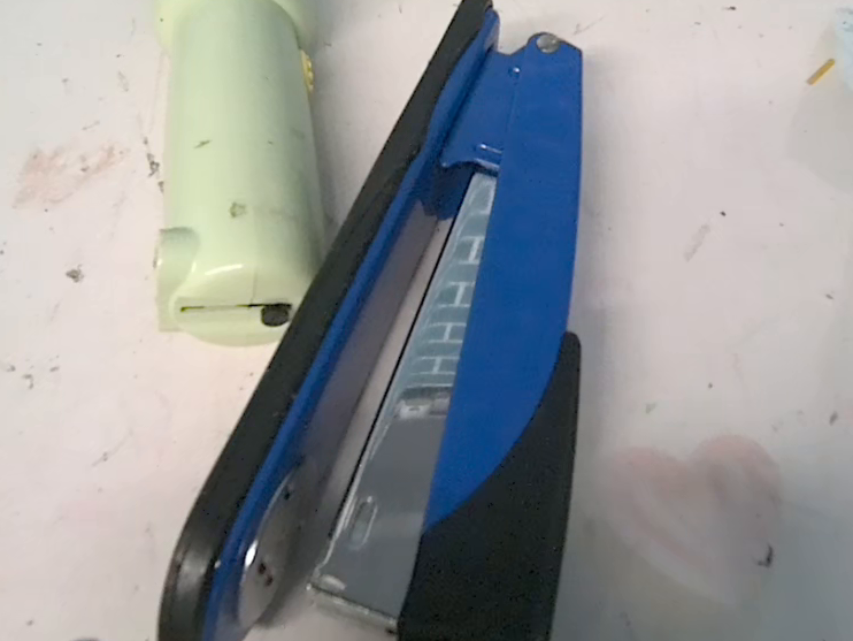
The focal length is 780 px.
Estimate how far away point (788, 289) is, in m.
0.192
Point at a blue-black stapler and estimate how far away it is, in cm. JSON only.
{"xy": [416, 529], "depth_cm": 12.9}
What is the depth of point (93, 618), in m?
0.156
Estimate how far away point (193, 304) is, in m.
0.172
